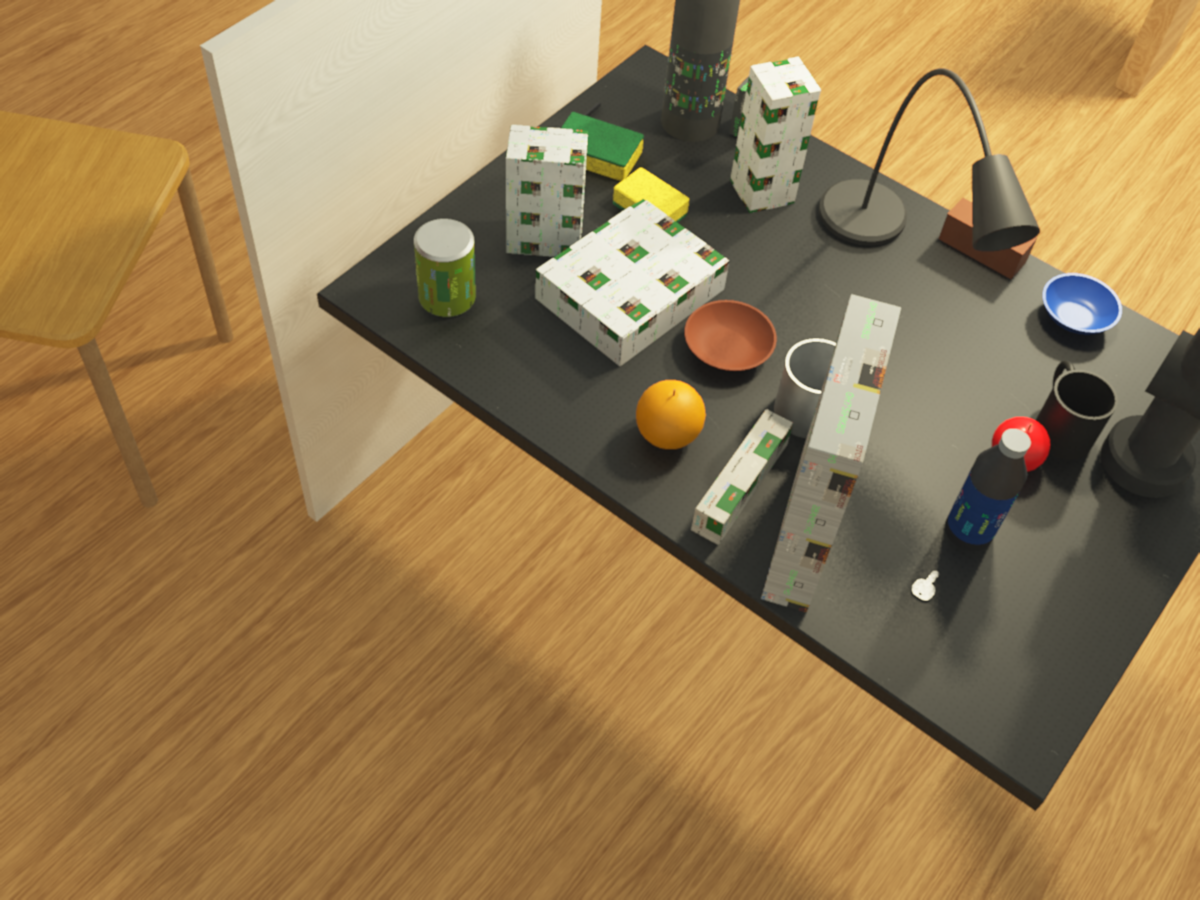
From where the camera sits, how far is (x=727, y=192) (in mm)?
1870

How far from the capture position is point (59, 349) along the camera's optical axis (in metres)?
2.455

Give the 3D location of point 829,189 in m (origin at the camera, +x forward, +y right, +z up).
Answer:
(1.859, 0.324, 0.368)

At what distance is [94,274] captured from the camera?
1.956m

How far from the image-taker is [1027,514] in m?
1.571

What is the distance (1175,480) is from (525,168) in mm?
877

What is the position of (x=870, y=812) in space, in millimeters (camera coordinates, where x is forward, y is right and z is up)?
(2013, 414, -555)

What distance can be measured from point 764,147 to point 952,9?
5.729 feet

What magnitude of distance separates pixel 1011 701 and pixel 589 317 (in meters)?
0.677

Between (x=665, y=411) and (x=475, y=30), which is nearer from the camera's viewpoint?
(x=665, y=411)

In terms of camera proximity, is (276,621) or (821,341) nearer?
(821,341)

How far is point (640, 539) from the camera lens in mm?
2279

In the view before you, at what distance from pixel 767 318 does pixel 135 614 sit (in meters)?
1.155

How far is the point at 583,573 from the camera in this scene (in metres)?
2.233

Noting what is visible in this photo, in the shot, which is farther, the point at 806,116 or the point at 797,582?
the point at 806,116

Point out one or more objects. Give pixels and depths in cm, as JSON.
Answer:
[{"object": "box", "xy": [774, 133], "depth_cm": 173.6}, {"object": "bowl", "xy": [730, 335], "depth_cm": 170.7}]

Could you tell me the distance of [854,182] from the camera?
6.134 feet

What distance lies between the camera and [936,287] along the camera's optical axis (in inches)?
70.18
